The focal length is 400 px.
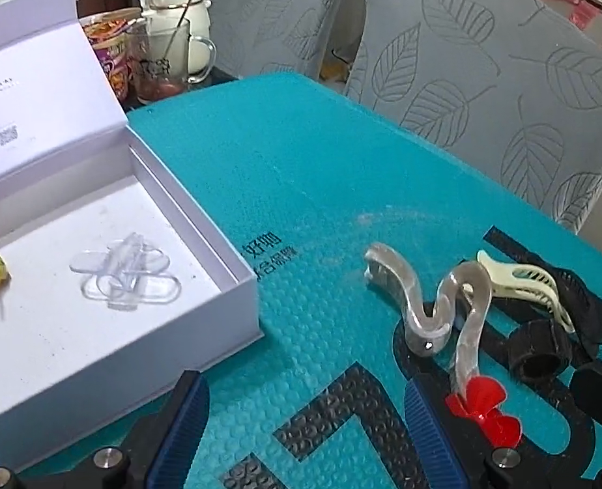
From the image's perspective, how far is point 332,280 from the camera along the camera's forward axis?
28.3 cm

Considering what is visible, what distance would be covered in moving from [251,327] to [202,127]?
0.27 m

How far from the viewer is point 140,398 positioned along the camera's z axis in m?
0.20

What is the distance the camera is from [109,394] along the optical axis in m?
0.18

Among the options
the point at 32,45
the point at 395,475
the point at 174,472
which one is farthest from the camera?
the point at 32,45

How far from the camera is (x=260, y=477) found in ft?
0.60

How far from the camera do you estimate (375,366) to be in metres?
0.24

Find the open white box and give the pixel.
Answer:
[233, 284]

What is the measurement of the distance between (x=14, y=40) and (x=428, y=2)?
0.55 metres

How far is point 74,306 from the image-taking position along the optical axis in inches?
9.79

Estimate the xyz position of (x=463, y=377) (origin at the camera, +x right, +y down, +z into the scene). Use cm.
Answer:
(9.1, 7.3, 20.1)

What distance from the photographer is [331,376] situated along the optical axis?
9.06 inches

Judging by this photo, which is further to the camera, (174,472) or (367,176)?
(367,176)

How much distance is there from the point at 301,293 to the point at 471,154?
0.35 meters

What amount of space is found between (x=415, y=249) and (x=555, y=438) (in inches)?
7.13

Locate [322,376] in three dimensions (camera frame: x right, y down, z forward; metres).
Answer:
(0.013, 0.078, 0.230)

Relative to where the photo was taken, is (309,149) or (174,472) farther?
(309,149)

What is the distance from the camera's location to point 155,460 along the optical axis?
0.07m
